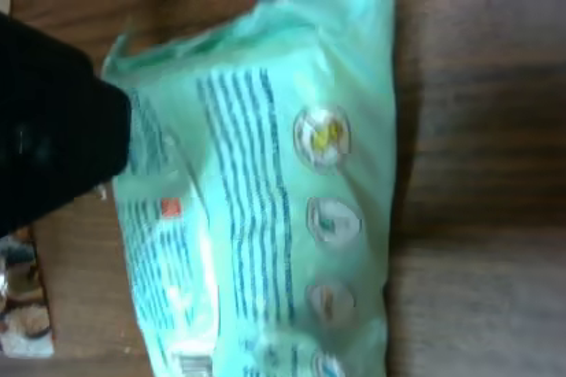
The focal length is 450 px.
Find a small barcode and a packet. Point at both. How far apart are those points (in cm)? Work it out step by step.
Small barcode: pixel (195, 366), depth: about 13.6 cm
Packet: pixel (277, 206), depth: about 10.1 cm
Difference in the image plane: about 5.1 cm
Depth difference = 13.6 - 10.1 = 3.5 cm
Straight-line distance = sqrt(difference in the image plane^2 + depth difference^2) = sqrt(5.1^2 + 3.5^2) = 6.2 cm
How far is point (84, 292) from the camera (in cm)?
18.9
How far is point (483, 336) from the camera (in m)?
0.11
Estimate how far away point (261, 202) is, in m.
0.10
